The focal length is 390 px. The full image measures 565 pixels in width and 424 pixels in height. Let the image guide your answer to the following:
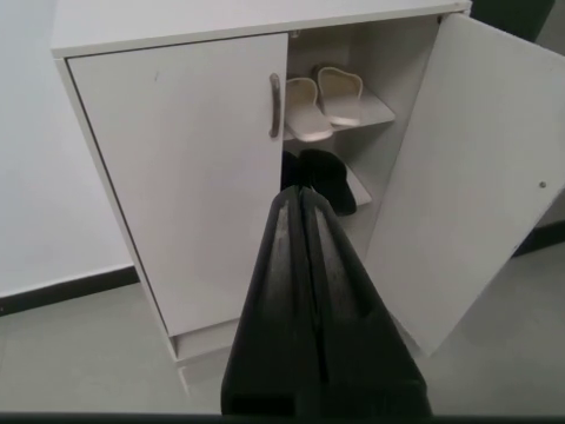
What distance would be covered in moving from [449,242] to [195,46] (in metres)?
0.620

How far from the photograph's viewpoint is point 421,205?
0.829 metres

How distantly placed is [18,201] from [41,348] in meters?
0.433

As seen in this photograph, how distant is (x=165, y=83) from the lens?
1.524 ft

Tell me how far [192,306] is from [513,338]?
0.968 metres

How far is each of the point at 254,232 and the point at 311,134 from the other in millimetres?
209

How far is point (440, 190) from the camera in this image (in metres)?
0.769

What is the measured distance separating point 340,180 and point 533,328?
31.68 inches

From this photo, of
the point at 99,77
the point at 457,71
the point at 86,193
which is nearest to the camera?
the point at 99,77

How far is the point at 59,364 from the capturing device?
0.993m

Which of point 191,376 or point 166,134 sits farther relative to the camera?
point 191,376

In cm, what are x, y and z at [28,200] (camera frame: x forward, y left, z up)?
(85.3, 57.8, 2.5)

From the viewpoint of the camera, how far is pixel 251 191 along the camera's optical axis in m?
0.656

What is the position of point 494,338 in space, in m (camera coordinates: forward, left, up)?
(1.166, -0.633, -0.378)

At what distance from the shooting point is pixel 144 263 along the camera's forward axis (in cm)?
67.1

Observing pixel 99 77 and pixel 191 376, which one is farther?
pixel 191 376

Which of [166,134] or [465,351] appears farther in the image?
[465,351]

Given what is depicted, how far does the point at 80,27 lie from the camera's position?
42.0 centimetres

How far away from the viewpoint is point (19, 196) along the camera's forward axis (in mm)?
838

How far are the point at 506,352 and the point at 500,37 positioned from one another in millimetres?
950

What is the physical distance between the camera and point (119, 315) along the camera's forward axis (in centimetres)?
109.4

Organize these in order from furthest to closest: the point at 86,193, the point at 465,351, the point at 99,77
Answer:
the point at 465,351 > the point at 86,193 > the point at 99,77

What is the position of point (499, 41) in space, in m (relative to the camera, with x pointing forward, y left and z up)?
(0.562, -0.309, 0.243)
